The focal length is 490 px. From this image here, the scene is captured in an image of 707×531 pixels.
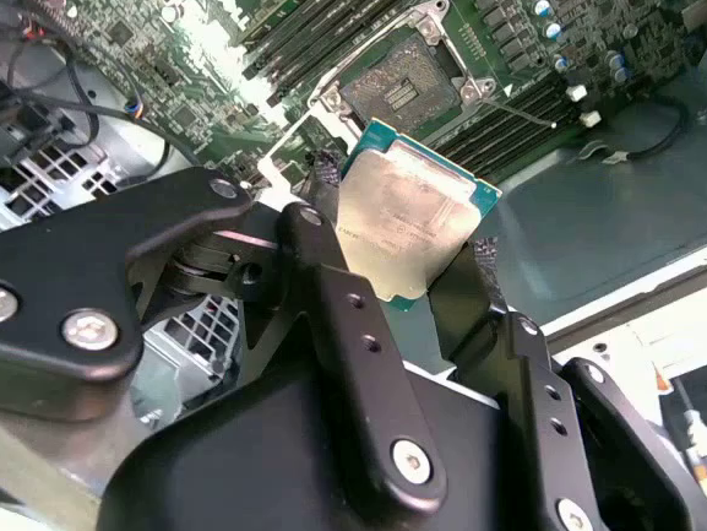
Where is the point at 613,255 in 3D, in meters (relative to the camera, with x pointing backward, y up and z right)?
(-0.260, 0.005, 0.141)

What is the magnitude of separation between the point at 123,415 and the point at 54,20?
320mm

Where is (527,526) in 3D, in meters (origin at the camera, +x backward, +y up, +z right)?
(-0.066, -0.036, 0.024)

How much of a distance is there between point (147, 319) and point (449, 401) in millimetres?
59

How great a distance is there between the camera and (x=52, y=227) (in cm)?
7.3

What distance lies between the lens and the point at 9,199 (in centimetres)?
27.1

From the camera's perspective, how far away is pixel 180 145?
337 millimetres

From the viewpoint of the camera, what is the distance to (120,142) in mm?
350

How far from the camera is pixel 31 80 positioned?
300 millimetres

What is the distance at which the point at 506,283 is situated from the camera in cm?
28.1

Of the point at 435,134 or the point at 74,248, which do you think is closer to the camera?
the point at 74,248

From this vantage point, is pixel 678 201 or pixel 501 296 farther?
pixel 678 201

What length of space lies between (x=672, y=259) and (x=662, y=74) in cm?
13.0

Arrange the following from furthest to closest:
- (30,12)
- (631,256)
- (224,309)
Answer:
(224,309) > (30,12) > (631,256)

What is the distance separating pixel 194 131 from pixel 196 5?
0.079 meters

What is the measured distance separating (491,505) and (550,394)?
3.1 cm

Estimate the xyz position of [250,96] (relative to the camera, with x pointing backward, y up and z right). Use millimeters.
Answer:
(-314, 110, -66)

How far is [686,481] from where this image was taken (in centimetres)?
9.0

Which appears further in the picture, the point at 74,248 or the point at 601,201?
the point at 601,201

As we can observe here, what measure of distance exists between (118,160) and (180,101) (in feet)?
0.250

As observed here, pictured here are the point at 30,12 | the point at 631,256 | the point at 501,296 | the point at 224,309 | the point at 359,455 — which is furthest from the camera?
the point at 224,309

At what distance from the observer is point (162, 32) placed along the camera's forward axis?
293mm

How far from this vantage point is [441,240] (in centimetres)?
14.7
